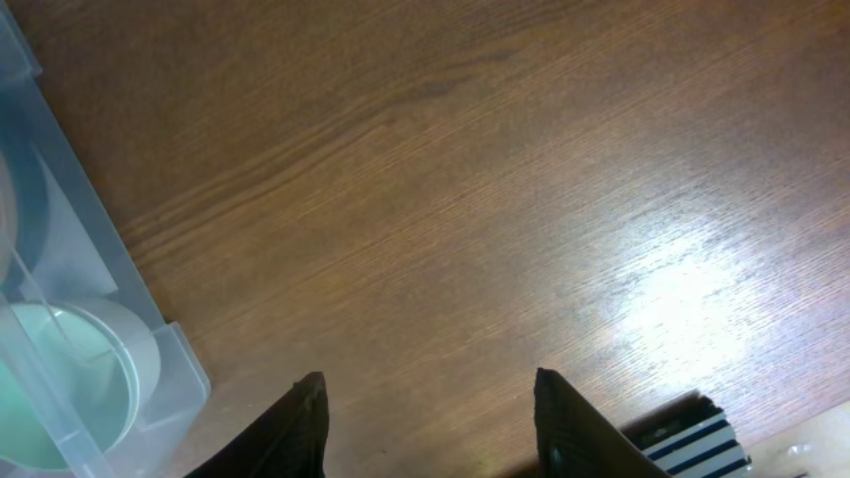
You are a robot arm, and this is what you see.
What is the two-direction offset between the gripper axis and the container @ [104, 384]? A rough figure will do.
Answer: left: 0.25 meters; down: 0.17 meters
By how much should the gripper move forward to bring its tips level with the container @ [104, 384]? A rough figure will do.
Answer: 0.18 meters
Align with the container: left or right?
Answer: left
